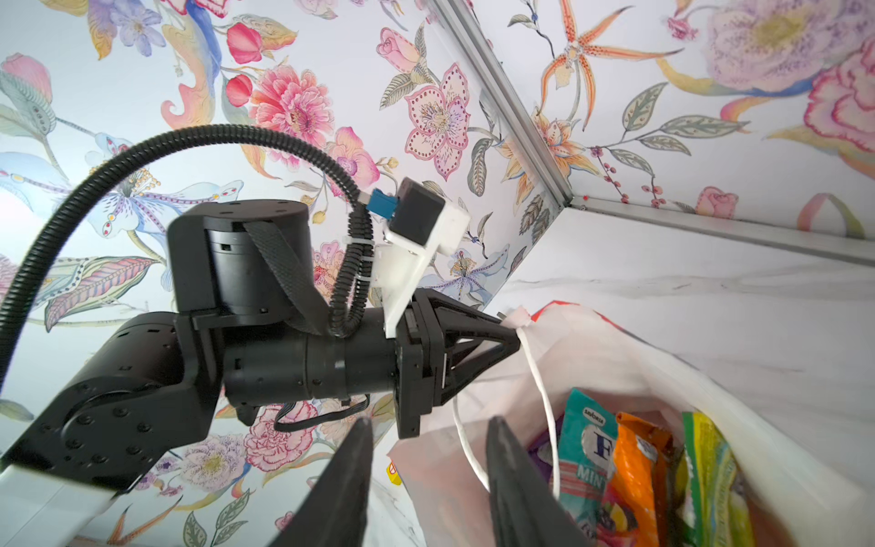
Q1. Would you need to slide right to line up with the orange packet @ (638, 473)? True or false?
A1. True

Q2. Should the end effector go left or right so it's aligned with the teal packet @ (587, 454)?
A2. right

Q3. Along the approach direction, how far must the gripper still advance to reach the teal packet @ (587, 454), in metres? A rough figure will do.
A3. 0.11

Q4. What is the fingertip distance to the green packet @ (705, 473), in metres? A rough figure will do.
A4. 0.26

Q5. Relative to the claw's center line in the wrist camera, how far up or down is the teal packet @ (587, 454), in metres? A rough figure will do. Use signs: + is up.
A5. -0.18

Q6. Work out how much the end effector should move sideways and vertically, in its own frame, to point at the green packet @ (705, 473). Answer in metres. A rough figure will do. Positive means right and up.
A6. 0.20, -0.14

